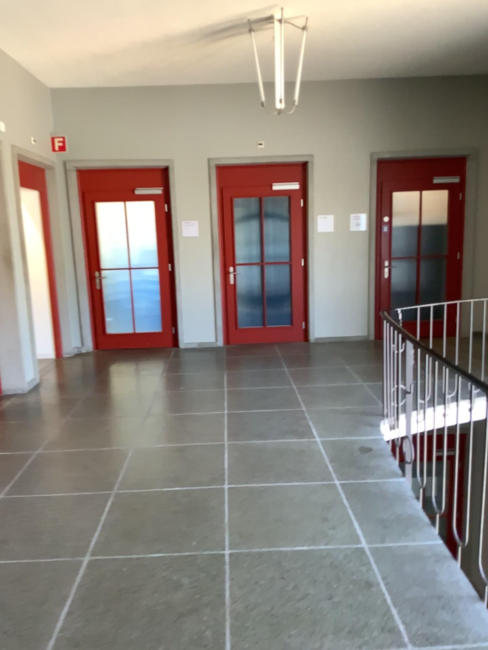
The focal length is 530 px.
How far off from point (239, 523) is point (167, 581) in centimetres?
57

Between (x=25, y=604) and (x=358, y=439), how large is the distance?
2438mm

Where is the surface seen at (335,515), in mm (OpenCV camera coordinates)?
(506, 1082, 2924)

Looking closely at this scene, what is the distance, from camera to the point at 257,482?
3342 mm

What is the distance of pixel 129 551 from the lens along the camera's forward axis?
8.69 ft

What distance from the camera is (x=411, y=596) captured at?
2277 millimetres

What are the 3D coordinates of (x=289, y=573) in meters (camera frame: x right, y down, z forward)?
(0.21, 1.17, 2.44)

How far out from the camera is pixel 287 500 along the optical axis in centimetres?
311

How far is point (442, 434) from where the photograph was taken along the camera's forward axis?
269cm

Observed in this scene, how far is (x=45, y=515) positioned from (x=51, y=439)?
1.17m

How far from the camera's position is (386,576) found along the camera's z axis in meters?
2.41

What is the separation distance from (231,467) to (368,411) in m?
1.47

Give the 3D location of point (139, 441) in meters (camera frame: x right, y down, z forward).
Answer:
(-0.78, 0.93, 4.02)

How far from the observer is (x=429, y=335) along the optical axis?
4.59m

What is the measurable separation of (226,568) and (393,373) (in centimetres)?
167

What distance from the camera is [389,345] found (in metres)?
3.61

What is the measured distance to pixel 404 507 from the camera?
297 cm
